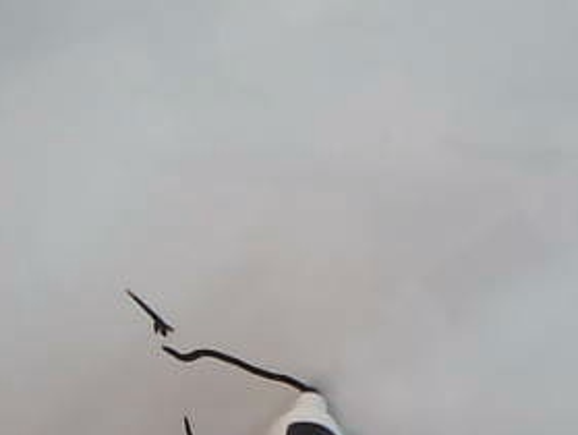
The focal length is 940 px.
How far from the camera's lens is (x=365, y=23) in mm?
153

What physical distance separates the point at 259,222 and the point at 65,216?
0.056 metres

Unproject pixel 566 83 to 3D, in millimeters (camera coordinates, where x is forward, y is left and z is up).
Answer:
(139, -41, 20)

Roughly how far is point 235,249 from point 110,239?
0.115ft

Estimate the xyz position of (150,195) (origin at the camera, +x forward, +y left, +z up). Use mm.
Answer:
(200, 29, 4)

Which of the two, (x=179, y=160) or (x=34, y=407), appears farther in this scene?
(x=34, y=407)

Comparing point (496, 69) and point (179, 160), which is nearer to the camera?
point (496, 69)

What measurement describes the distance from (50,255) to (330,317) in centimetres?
7.8

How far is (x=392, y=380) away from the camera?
0.185 metres

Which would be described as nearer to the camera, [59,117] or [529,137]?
[529,137]

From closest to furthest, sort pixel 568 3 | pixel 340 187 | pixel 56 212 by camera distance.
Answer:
1. pixel 568 3
2. pixel 340 187
3. pixel 56 212

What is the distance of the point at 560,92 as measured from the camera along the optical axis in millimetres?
140

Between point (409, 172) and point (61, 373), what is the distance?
5.10 inches

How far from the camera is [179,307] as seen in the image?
211 mm

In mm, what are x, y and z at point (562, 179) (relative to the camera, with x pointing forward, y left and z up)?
(146, -43, 6)

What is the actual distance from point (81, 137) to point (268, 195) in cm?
4.7

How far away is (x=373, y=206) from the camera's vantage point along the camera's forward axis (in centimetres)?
16.9

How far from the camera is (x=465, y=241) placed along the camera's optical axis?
16.1cm

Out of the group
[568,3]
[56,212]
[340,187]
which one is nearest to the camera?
[568,3]

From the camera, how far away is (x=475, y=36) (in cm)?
14.3

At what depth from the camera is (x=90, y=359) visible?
240 mm

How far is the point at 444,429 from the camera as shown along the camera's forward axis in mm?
183

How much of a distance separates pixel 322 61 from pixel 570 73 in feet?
0.141
